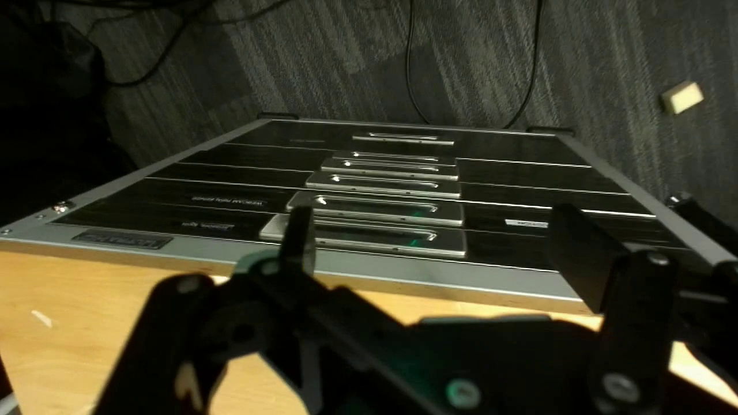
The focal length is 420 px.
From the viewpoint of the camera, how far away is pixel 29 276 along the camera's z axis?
0.449 m

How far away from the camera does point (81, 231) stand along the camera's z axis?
0.463 meters

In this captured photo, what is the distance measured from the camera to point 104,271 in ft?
1.400

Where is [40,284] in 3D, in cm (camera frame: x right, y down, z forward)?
(-34.9, 8.0, 45.0)

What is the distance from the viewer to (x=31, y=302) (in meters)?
0.459

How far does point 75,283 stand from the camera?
0.440m

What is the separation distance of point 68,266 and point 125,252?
0.230 feet

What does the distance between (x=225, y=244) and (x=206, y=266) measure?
38mm

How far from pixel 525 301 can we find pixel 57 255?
0.456 metres

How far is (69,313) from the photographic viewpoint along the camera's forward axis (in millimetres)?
455

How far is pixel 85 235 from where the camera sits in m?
0.454

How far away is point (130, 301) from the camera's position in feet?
1.421

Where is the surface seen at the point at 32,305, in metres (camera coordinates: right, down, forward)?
(-0.367, 0.105, 0.460)

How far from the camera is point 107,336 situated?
0.457 meters

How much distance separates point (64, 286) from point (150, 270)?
11.3 centimetres

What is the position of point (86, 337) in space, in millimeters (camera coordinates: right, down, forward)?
(-310, 140, 463)
